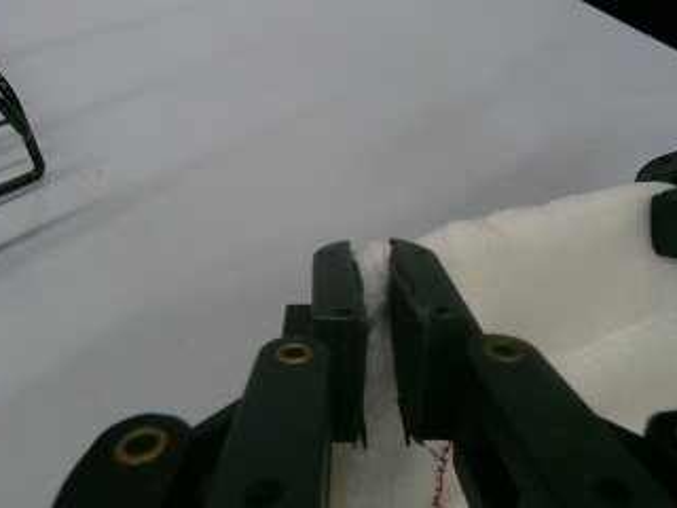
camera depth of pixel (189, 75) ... 25.4 centimetres.
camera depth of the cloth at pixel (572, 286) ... 12.3 centimetres.
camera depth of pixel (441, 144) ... 25.7 centimetres.
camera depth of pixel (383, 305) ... 9.8 centimetres.
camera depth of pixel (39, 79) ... 22.9 centimetres.
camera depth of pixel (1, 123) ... 20.7 centimetres.
